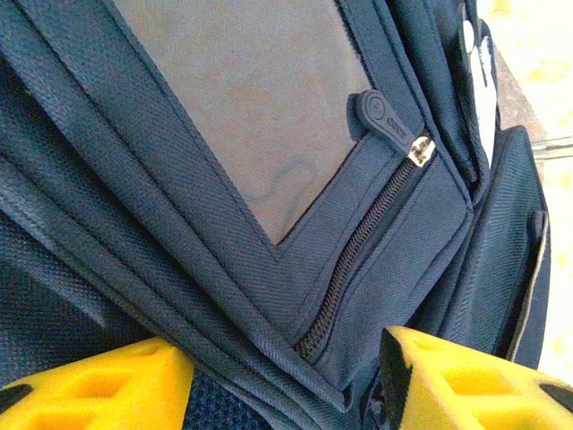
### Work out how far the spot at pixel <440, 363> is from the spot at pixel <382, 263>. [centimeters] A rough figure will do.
roughly 6 cm

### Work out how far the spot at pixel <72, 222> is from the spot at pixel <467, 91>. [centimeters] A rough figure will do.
roughly 17 cm

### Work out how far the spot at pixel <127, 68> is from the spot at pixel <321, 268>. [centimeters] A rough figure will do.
roughly 8 cm

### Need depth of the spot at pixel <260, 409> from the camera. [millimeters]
roughly 94 mm

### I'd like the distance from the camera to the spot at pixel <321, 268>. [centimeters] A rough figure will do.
roughly 12 cm

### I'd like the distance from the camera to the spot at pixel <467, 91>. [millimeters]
roughly 166 mm

